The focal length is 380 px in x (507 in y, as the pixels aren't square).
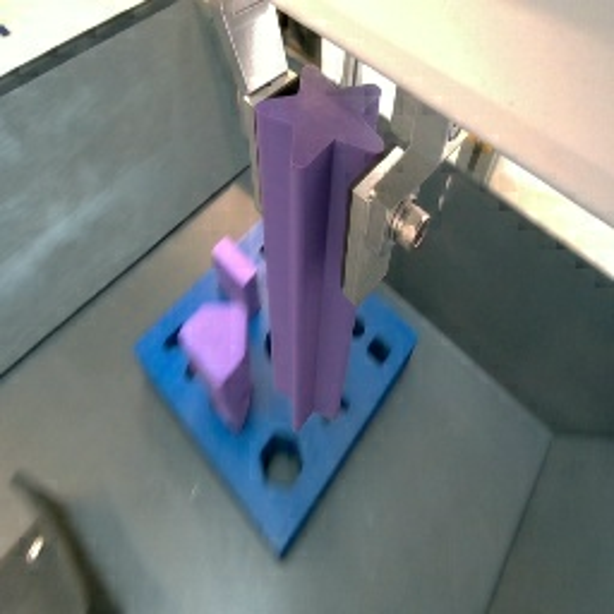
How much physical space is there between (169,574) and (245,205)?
382 millimetres

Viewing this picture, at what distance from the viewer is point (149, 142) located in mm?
532

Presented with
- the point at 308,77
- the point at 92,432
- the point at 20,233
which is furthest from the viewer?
the point at 20,233

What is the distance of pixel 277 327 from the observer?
171mm

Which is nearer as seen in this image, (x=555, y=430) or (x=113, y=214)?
(x=555, y=430)

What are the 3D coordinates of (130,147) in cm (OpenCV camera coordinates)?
(-23.6, -16.7, 51.8)

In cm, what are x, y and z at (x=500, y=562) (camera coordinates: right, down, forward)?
(20.1, 19.3, 37.2)

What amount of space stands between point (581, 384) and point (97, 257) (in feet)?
1.92

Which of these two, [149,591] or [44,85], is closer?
[149,591]

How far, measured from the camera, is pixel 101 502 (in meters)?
0.39

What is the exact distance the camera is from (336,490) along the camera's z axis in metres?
0.40

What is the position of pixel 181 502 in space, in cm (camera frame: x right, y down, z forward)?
(-12.5, 15.5, 39.2)

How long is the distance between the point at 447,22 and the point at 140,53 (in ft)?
1.86

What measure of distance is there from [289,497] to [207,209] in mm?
356

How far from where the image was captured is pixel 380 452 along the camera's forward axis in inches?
16.45

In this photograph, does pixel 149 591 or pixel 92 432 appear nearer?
pixel 149 591

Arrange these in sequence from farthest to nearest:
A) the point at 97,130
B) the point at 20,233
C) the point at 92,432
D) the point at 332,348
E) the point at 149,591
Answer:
the point at 97,130
the point at 20,233
the point at 92,432
the point at 149,591
the point at 332,348

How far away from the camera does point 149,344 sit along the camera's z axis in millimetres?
414

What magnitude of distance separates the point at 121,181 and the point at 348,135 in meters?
0.48

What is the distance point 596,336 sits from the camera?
0.36 metres

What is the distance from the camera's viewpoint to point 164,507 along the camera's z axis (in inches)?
15.31

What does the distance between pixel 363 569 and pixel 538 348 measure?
257 millimetres

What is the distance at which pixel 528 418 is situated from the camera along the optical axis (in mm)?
436
